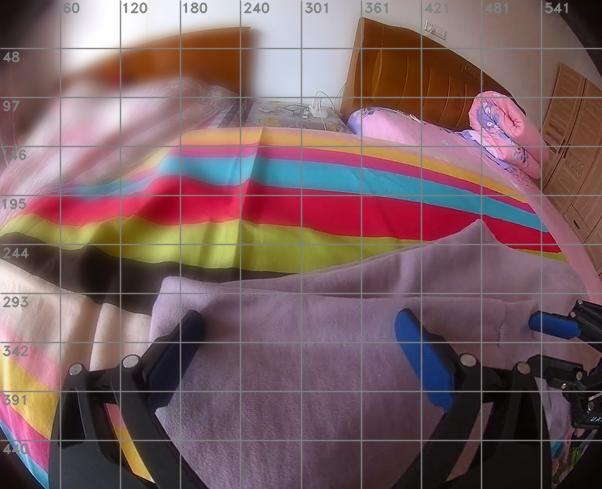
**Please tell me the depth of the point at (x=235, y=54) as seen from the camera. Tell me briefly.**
The camera is 933 millimetres from the point at (x=235, y=54).

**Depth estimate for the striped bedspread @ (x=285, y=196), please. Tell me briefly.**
Approximately 233 millimetres.

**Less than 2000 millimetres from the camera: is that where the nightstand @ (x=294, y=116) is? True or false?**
true

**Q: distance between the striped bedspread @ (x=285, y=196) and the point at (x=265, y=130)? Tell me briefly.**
182 millimetres or so.

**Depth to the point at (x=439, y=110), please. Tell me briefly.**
About 1128 millimetres from the camera.

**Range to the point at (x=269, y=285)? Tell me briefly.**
134 millimetres or so.

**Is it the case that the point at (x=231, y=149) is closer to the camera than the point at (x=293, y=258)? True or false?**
false

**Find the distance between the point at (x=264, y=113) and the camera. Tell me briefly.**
Approximately 1027 millimetres.

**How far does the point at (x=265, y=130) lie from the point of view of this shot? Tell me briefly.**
Somewhere near 342 millimetres.

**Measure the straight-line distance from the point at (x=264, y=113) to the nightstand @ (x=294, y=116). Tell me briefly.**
Around 151 millimetres.

